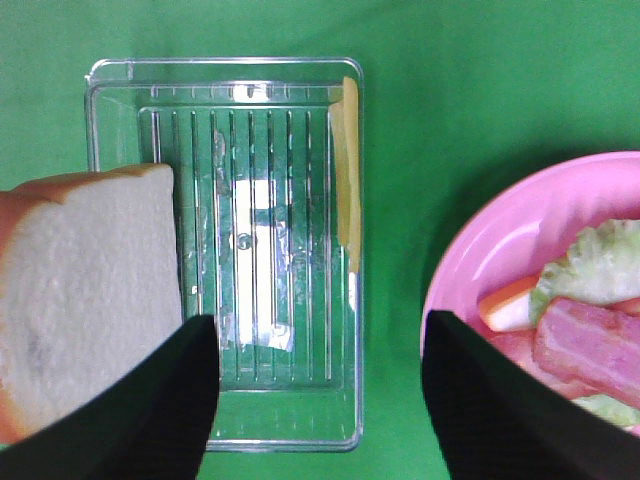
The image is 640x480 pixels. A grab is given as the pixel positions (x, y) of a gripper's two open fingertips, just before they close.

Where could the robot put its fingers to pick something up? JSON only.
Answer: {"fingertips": [[280, 376], [312, 460]]}

